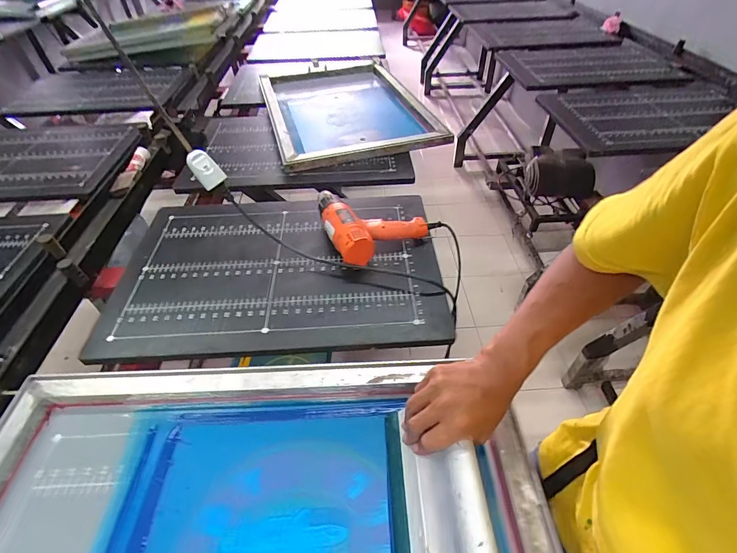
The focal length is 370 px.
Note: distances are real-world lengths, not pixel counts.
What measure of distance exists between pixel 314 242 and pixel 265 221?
0.143 meters

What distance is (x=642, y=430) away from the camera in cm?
26.3

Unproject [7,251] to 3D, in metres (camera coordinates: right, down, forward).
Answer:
(-0.757, -0.052, 0.782)

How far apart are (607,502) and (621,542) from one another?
28 millimetres

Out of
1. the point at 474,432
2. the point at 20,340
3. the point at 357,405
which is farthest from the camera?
the point at 20,340

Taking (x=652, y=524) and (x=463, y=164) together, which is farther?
(x=463, y=164)

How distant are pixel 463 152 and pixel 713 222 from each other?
2647 millimetres

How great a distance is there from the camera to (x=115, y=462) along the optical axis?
475mm

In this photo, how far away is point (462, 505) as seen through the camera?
346mm

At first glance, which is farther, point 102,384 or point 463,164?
point 463,164

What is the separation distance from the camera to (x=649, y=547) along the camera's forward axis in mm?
268

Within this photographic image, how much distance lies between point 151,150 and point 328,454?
103.6cm

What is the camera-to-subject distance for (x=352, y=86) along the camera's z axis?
135.3cm

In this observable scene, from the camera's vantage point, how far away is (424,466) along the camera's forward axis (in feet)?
1.327

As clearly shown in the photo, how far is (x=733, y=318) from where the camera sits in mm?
203

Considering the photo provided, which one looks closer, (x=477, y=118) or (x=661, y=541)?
(x=661, y=541)

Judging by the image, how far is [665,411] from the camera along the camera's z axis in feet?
0.786

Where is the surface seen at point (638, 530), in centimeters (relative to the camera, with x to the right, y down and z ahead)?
(20.0, 18.8, 27.7)

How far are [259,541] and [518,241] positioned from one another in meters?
1.997

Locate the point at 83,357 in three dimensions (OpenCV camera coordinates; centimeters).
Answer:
(-45.5, 12.9, 59.5)

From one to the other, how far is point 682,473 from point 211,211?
865mm

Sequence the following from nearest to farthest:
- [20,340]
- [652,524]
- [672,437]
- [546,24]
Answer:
[672,437] < [652,524] < [20,340] < [546,24]

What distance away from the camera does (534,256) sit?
1.967 m
